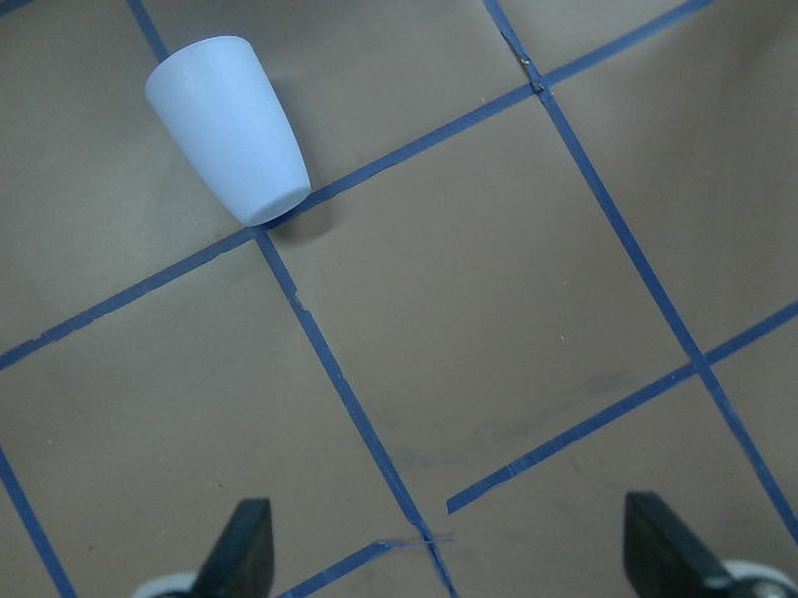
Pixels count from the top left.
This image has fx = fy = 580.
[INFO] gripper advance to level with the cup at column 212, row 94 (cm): 22
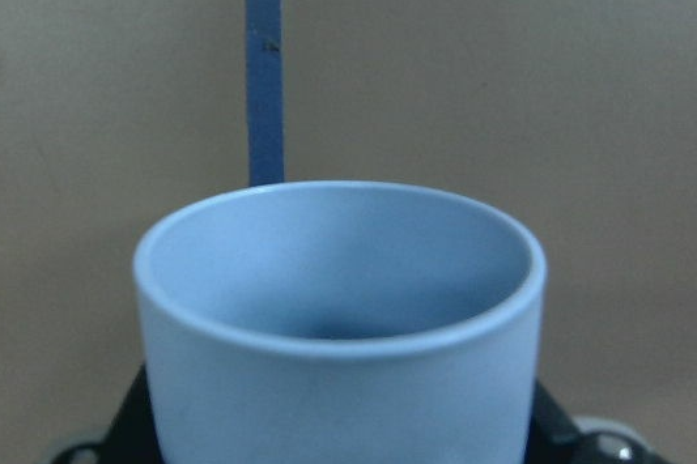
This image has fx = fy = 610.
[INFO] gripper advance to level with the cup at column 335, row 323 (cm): 1
